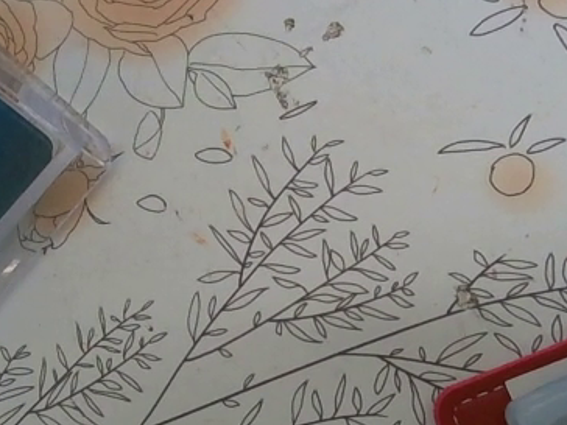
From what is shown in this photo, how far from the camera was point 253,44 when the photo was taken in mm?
129

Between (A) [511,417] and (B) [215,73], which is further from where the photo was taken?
(B) [215,73]

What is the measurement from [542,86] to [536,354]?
5.1 cm

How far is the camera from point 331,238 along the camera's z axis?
0.386 ft

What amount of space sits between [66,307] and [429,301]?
0.234 feet

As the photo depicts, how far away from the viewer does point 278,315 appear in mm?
116

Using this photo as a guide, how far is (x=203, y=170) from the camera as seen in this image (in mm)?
124

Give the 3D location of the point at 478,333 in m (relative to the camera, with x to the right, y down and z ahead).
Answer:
(0.035, 0.022, 0.110)

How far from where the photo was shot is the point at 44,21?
13.7 cm

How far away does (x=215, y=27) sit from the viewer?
13.1cm

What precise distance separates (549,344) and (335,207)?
0.151 ft

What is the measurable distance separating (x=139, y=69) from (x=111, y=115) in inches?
0.45

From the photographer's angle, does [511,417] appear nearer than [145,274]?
Yes

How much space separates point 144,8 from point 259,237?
56mm

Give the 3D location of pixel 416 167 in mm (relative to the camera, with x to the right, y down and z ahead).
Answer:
(25, -8, 119)

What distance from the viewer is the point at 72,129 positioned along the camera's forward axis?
4.76 inches

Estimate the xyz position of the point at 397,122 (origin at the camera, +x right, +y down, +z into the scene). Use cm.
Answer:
(2.2, -1.7, 12.1)

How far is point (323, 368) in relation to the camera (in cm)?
11.2

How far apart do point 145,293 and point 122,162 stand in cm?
2.8

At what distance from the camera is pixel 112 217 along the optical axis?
4.91 inches
